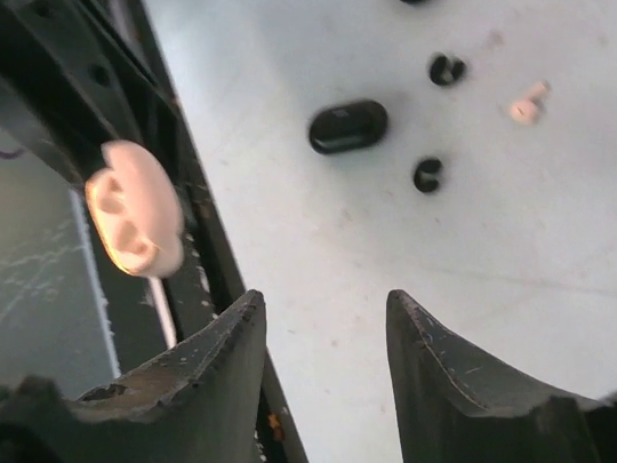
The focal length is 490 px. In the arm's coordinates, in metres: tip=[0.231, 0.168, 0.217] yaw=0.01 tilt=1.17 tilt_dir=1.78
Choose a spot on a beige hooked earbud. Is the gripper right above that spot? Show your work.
Beige hooked earbud: pixel (526, 109)
Where the gripper would land: (460, 333)
Error right in the picture ≈ 0.056 m
Error up in the picture ≈ 0.149 m
Picture right, in the arm's axes = (cos(yaw), sin(yaw)) = (cos(0.01), sin(0.01)) = (1.000, 0.010)
Picture up, in the arm's axes = (-sin(yaw), cos(yaw)) = (-0.010, 1.000)
Move = error right × picture right + error up × picture up = 0.056 × (1.000, 0.010) + 0.149 × (-0.010, 1.000) = (0.055, 0.150) m
New position = tip + move = (0.231, 0.168) + (0.055, 0.150) = (0.286, 0.318) m
Length of the move = √(0.055² + 0.150²) = 0.160 m
Lined up (within 0.02 m)? 0.160 ≥ 0.02, so no
